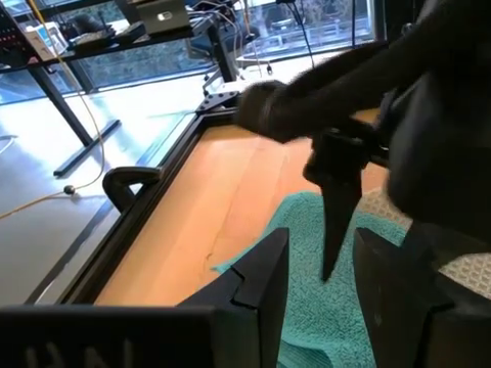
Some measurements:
Is the teal towel at pixel column 325, row 341 found on the right side of the jaws from the camera's view?
a) Yes
b) No
a) Yes

wrist cam: the teal towel at pixel column 325, row 341 above or below the jaws' center line, how far
a) down: 124 millimetres
b) up: 124 millimetres
a) down: 124 millimetres

I want to know how far the teal towel at pixel column 325, row 341 is from the camera.
a) 229 millimetres
b) 339 millimetres
c) 104 millimetres
d) 155 millimetres
a) 229 millimetres

